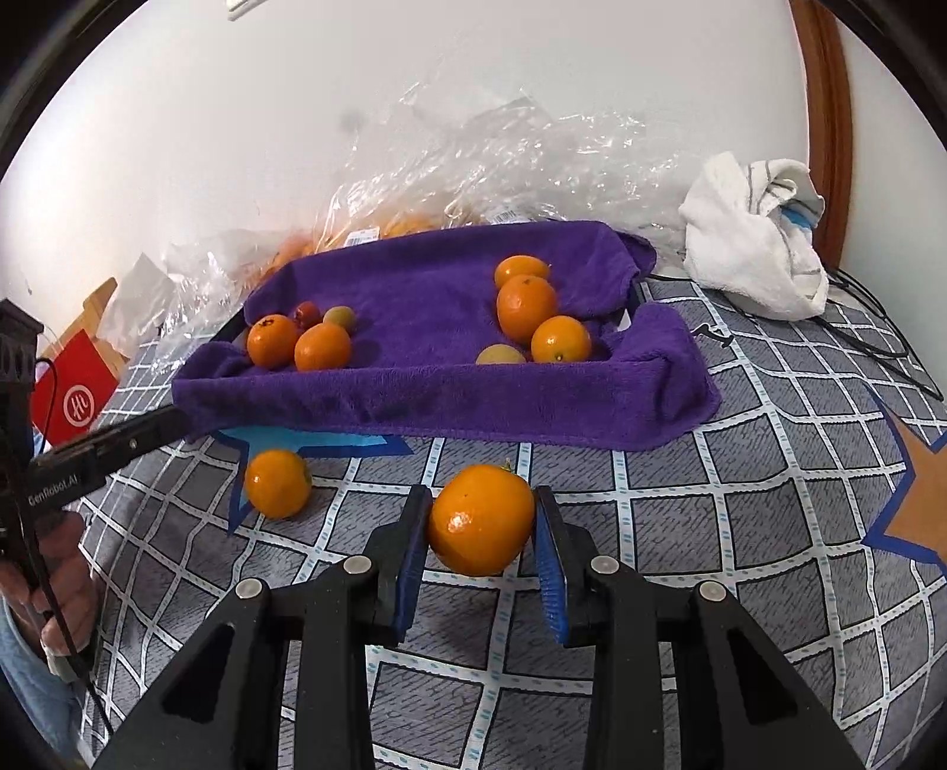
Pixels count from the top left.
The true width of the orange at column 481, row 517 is 3 cm.
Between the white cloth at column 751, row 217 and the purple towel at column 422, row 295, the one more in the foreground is the white cloth.
